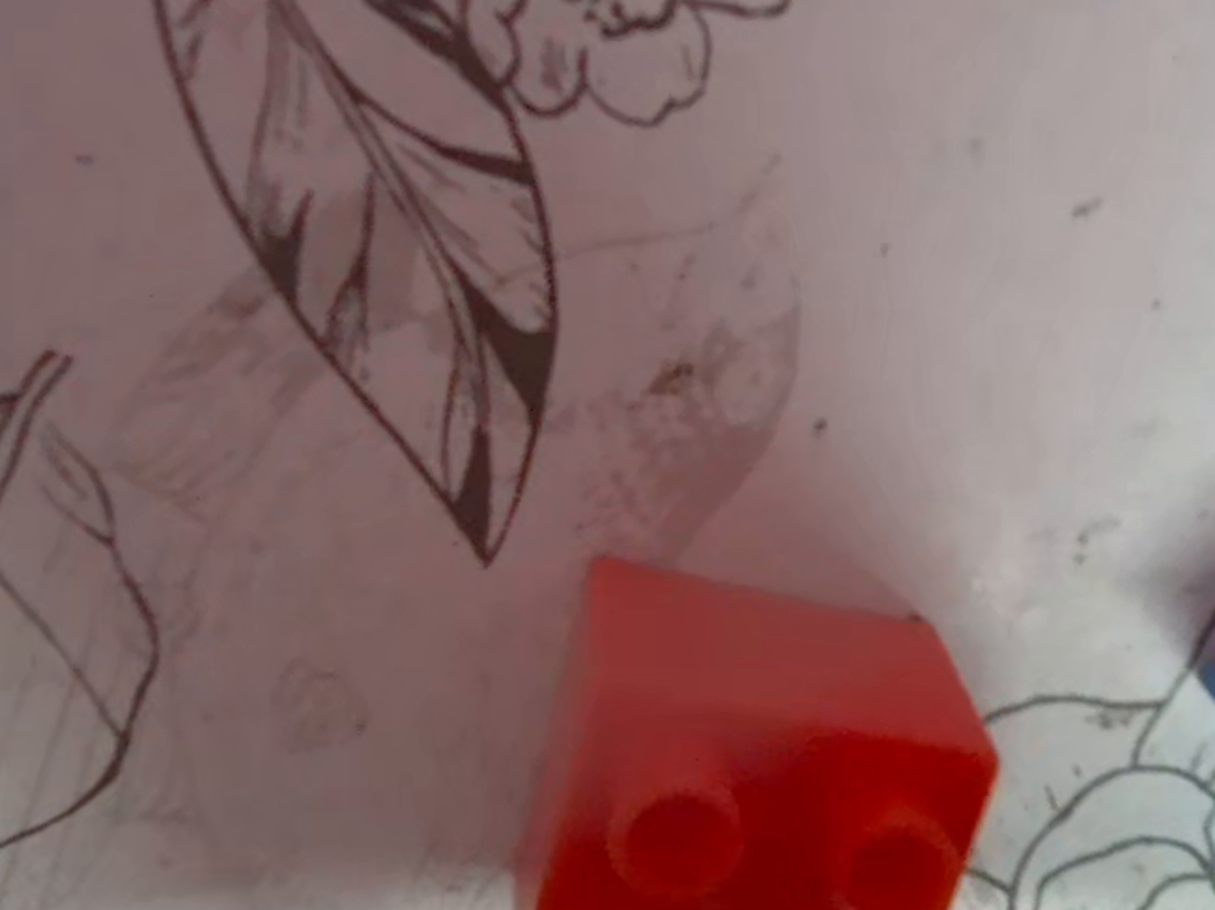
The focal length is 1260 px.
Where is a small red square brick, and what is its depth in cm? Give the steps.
Location: (754, 845)
Opposite edges: (535, 807), (955, 893)
Size in the image = √((955 - 535)² + (893 - 807)²) = 429 px
Actual size ≈ 3.1 cm
Depth = focal length × actual size / size in the image = 1260 × 3.1 / 429 = 9.1 cm
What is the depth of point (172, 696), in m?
0.106
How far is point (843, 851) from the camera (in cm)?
8.8
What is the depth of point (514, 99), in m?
0.095
